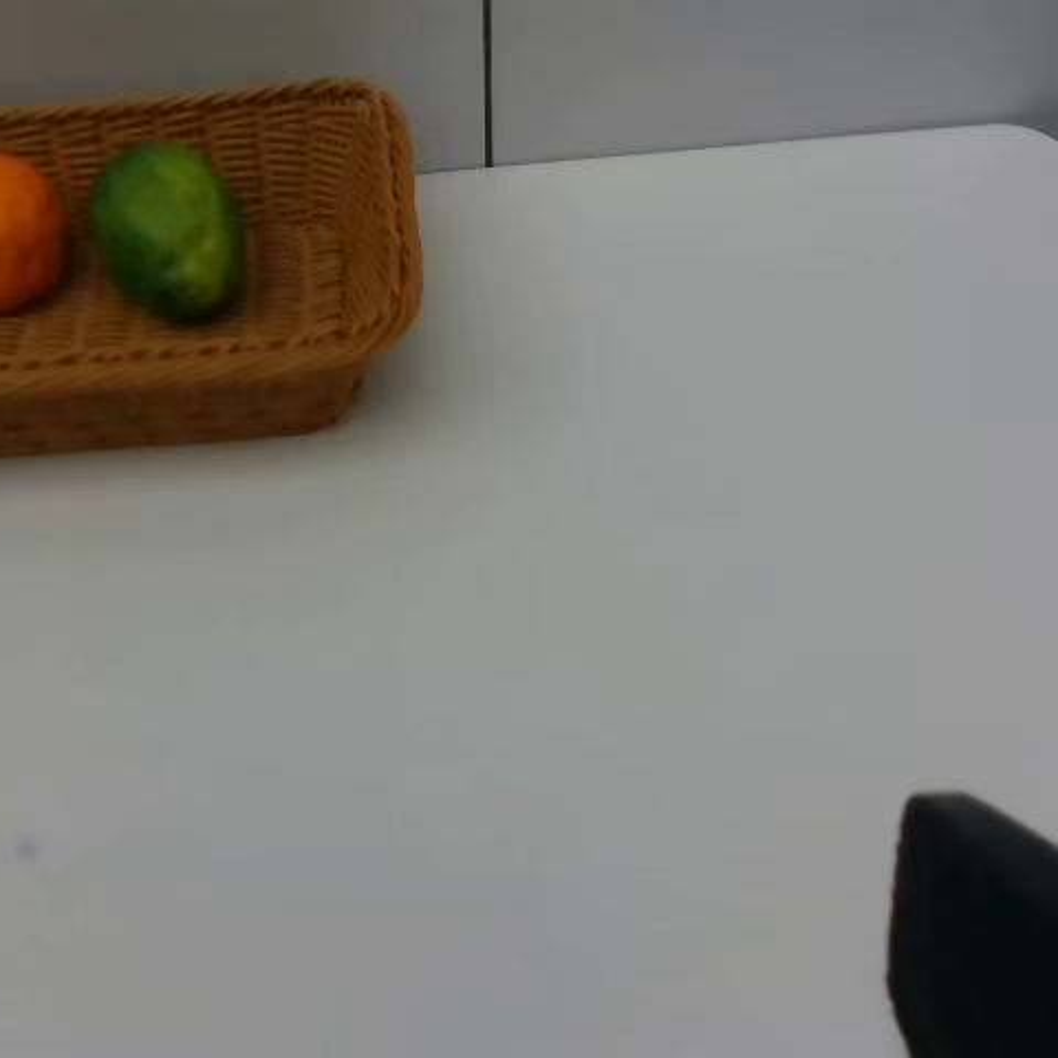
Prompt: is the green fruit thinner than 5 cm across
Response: No.

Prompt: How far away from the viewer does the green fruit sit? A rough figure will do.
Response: About 56 cm.

